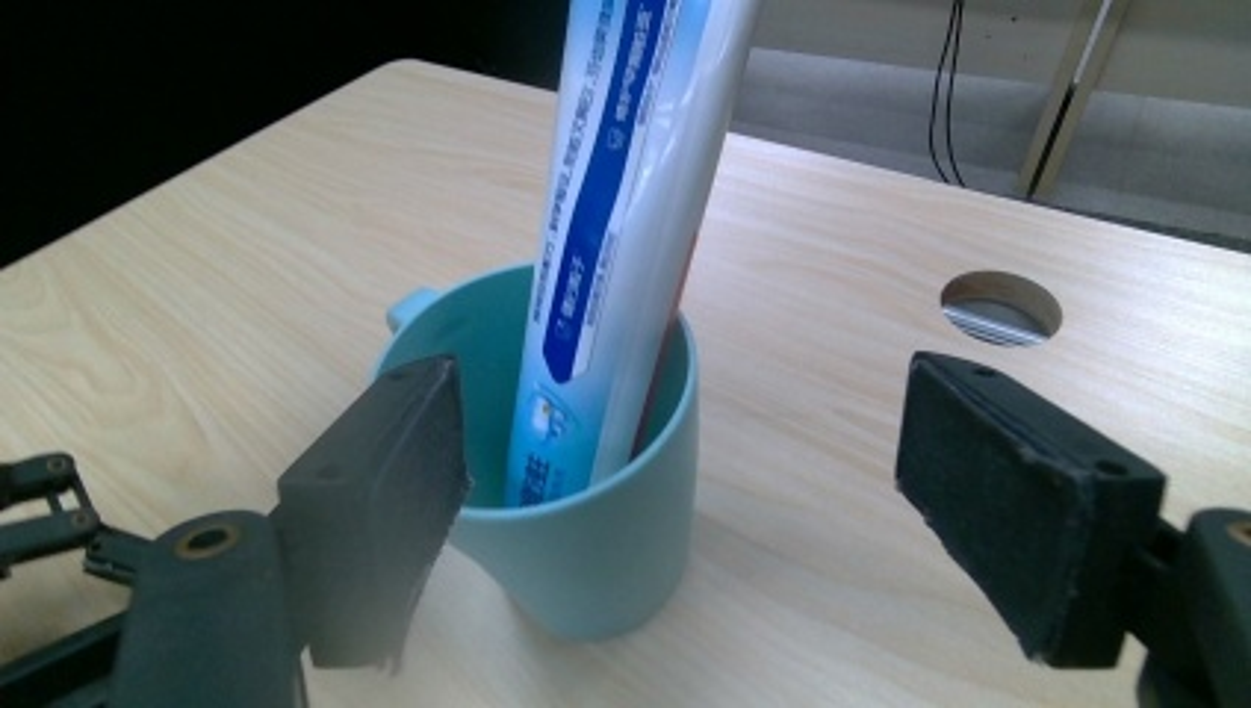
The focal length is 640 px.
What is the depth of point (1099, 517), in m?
0.065
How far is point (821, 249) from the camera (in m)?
0.337
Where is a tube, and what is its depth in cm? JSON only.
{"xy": [653, 51], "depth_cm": 13.6}
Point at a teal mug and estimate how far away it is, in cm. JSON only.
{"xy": [585, 553], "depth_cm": 15.6}
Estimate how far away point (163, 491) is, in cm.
28.4
